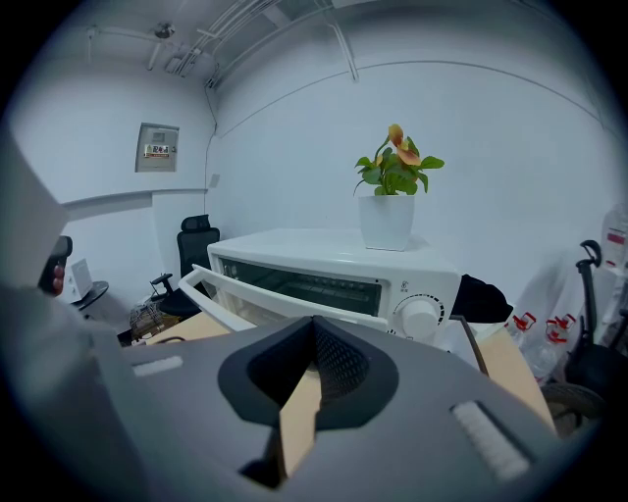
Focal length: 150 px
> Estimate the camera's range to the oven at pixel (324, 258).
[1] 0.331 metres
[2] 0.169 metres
[2] 0.169 metres
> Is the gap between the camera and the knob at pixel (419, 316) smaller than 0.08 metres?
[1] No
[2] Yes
[1] No
